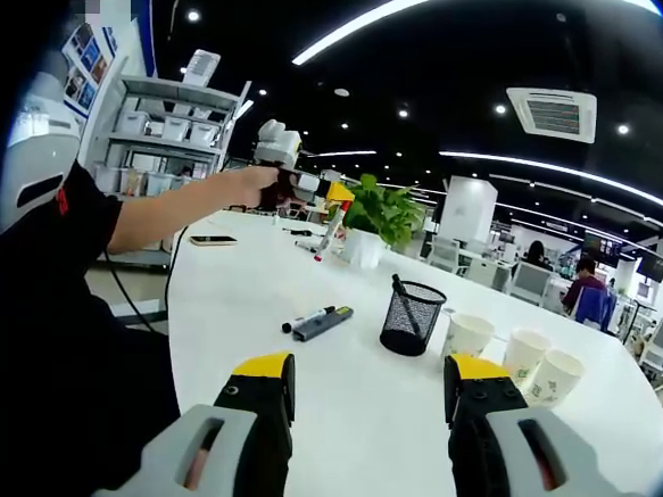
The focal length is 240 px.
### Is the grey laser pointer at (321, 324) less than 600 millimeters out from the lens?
yes

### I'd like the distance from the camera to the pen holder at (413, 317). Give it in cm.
32.4 centimeters

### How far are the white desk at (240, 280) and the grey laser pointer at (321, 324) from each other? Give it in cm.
22.9 centimeters

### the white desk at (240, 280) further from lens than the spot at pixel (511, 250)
no

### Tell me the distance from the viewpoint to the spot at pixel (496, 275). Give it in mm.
2598 millimeters

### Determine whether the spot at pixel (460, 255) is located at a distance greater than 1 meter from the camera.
yes

